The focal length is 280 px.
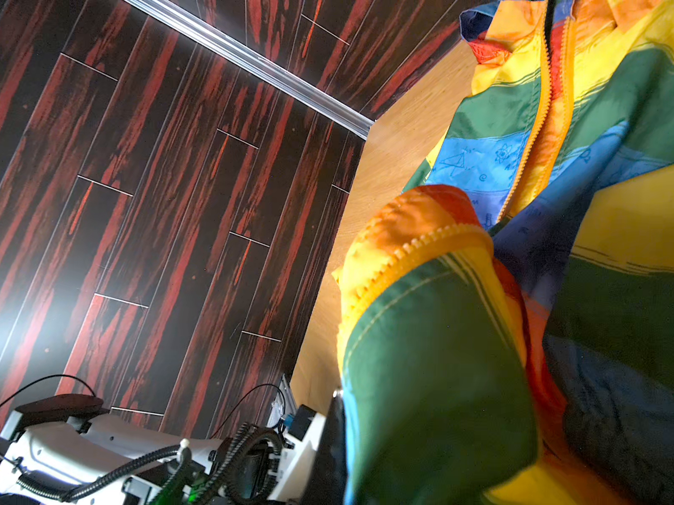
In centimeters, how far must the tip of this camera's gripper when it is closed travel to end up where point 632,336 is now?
15.0

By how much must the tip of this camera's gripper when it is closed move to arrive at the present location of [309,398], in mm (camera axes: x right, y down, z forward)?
(-56, 231, 488)

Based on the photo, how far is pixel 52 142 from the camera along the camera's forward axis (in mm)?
647

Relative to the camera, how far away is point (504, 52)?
0.300 m

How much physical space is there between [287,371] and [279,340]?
3.46 inches

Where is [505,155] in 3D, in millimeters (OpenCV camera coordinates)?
(166, -89, 270)

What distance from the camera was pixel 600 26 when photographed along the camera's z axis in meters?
0.204

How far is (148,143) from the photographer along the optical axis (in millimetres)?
704

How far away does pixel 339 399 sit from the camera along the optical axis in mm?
90

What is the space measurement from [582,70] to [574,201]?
0.115 metres

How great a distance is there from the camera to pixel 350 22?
1.798ft

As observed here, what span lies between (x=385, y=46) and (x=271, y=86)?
0.364 metres

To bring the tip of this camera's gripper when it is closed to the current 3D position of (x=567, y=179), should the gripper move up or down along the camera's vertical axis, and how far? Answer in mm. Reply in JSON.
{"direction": "up", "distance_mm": 96}

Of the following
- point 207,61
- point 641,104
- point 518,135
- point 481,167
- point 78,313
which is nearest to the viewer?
point 641,104

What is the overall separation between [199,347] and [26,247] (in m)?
0.414

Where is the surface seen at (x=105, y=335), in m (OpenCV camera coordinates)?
(-0.540, 0.182, 0.680)

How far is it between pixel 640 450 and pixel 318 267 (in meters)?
0.748

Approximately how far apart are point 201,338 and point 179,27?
0.741 m

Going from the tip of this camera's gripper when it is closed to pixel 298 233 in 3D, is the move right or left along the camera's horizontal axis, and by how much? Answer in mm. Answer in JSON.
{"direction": "left", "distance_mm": 110}

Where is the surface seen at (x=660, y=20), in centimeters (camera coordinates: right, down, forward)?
(20.5, -13.8, 16.9)

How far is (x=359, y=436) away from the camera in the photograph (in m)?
0.078

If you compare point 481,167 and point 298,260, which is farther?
point 298,260

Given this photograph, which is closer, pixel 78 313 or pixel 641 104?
pixel 641 104

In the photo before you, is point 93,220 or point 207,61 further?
point 207,61

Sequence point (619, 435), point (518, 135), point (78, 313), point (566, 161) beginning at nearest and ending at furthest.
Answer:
point (619, 435) < point (566, 161) < point (518, 135) < point (78, 313)

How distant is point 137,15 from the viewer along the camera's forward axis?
697mm

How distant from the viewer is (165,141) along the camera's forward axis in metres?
0.716
